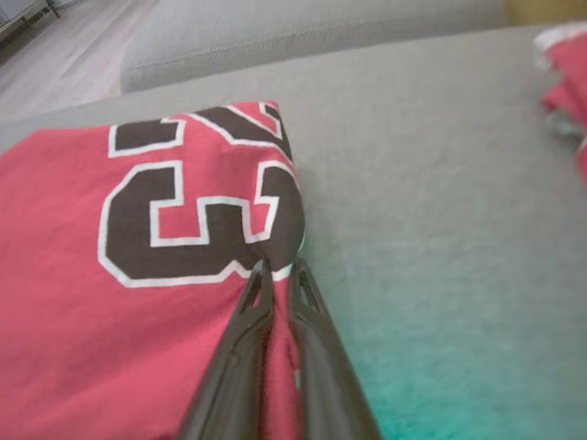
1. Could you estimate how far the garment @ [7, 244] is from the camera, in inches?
Around 4.0 inches.
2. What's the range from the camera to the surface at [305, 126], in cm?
Around 18.3 centimetres.
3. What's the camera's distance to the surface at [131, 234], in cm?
Around 9.4 centimetres.
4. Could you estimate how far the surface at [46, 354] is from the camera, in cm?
Around 8.3 centimetres.
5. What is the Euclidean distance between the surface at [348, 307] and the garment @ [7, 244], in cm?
Around 12.8 centimetres.
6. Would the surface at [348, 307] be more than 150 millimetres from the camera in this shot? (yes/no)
No.
